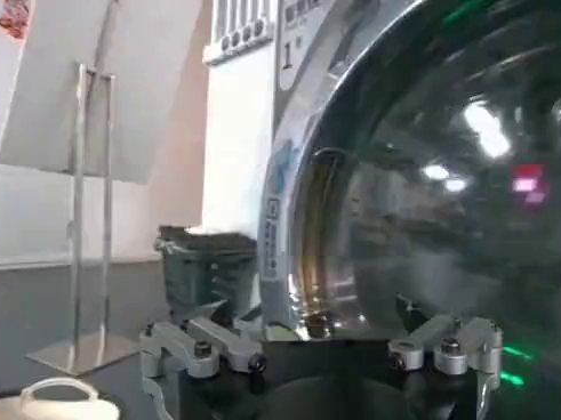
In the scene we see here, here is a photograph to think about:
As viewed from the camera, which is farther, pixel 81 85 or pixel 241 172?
pixel 241 172

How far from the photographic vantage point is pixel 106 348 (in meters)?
1.408

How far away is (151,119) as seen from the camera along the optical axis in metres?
1.451

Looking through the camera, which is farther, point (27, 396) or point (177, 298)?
point (177, 298)

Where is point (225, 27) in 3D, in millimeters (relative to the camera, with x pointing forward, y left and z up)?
(1807, 257, 857)

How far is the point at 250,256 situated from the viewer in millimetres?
1570

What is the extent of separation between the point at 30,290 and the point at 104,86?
1497 millimetres

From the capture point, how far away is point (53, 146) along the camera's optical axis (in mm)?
1246

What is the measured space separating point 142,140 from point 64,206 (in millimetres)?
1769

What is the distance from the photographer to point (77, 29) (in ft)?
3.901

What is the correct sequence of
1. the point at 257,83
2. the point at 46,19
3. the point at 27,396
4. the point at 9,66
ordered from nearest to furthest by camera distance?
the point at 27,396
the point at 46,19
the point at 257,83
the point at 9,66

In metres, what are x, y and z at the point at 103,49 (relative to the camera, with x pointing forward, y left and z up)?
(1.257, 0.573, 0.520)

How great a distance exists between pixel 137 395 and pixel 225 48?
57.77 inches

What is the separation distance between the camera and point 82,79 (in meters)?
1.226

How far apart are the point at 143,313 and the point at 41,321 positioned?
41.8cm

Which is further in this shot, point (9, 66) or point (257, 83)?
point (9, 66)

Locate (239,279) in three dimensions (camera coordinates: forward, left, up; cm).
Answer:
(160.6, 17.2, -29.2)

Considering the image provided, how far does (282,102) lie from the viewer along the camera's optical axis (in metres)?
0.484

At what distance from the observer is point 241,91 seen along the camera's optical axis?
1.772 meters

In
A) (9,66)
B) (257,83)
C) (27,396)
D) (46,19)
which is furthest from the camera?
(9,66)

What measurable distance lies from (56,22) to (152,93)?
0.355 metres

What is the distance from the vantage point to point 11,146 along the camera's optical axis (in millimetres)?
1170

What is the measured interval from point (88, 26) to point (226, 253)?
2.996 ft
